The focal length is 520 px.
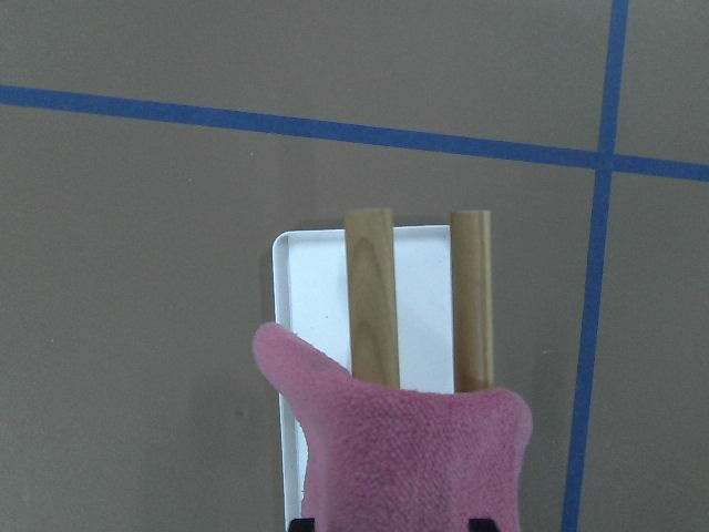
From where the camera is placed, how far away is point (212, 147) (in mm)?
277

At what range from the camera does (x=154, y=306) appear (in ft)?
0.907

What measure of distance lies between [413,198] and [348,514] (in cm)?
18.5

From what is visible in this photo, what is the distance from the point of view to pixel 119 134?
0.272 m

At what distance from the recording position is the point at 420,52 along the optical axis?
0.286m

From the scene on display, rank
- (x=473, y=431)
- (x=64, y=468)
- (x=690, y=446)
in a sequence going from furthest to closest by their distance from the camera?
(x=690, y=446) > (x=64, y=468) > (x=473, y=431)

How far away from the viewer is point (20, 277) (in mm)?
270

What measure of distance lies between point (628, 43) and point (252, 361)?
281mm

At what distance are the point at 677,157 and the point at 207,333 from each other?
28.8 cm

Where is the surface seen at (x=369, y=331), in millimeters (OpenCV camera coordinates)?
(4, 19, 153)

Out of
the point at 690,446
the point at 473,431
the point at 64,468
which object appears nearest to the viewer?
the point at 473,431

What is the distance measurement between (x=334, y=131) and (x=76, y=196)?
0.461ft

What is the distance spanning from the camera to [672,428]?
0.307 m

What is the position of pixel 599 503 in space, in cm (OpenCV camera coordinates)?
(14.5, 13.9, 30.4)

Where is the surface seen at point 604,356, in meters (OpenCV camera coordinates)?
(0.146, 0.051, 0.302)

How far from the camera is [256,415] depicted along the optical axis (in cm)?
28.3

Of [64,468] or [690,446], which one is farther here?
[690,446]

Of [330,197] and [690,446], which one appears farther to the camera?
[690,446]

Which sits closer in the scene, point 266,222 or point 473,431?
point 473,431

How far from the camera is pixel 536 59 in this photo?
292 millimetres

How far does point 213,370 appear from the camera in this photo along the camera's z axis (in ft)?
0.920

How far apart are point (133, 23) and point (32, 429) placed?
0.221 m

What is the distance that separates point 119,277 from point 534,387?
9.42 inches
